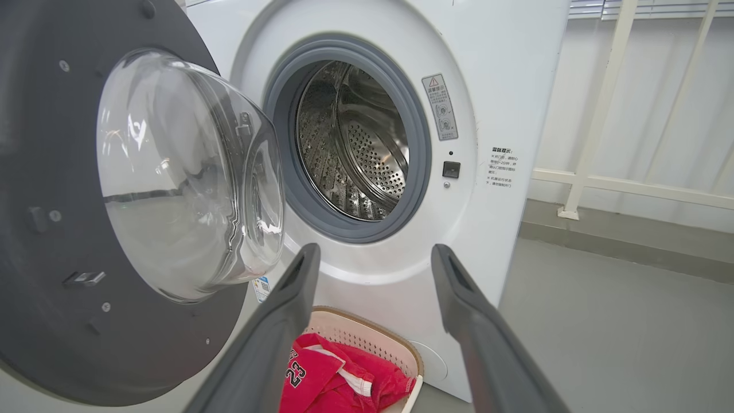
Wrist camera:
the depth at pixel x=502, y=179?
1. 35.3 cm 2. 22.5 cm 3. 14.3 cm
1.
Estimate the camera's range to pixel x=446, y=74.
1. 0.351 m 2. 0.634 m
1.
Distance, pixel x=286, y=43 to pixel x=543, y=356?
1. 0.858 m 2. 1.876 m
1.
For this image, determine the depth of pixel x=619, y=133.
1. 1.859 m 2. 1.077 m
2.
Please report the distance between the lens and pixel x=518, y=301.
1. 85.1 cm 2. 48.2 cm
1.
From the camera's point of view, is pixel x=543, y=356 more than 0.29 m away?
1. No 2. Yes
2.
